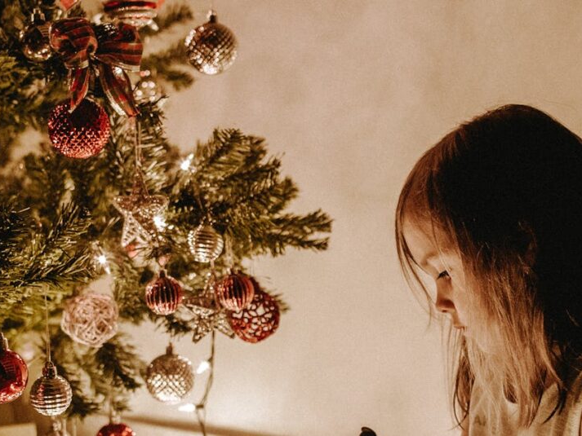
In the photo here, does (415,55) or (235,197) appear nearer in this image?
(235,197)

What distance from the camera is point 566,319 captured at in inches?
27.1

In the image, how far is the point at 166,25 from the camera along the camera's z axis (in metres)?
1.08

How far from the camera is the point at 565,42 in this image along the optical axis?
1.05 metres

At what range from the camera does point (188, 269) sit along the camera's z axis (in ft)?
3.30

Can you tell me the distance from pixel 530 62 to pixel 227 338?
0.79m

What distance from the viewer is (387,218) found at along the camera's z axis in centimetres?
124

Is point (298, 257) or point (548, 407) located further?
point (298, 257)

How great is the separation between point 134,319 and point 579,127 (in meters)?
0.76

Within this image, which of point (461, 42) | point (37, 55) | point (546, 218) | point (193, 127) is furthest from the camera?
point (193, 127)

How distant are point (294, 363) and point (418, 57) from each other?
632 millimetres

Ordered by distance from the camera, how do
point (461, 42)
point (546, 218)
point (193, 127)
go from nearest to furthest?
point (546, 218), point (461, 42), point (193, 127)

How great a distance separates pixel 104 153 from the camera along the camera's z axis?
0.95 metres

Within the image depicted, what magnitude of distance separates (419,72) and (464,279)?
0.55 metres

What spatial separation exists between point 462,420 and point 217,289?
0.39 m

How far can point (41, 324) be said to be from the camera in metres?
1.08

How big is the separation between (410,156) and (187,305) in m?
0.50

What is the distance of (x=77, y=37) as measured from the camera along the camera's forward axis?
0.73 meters

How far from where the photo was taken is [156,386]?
961 mm

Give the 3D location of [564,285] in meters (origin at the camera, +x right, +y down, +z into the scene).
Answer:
(0.28, 0.07, 0.68)

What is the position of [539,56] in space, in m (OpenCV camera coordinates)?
(0.40, -0.26, 1.07)

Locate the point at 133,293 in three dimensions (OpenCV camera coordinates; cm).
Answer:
(-23, 11, 100)
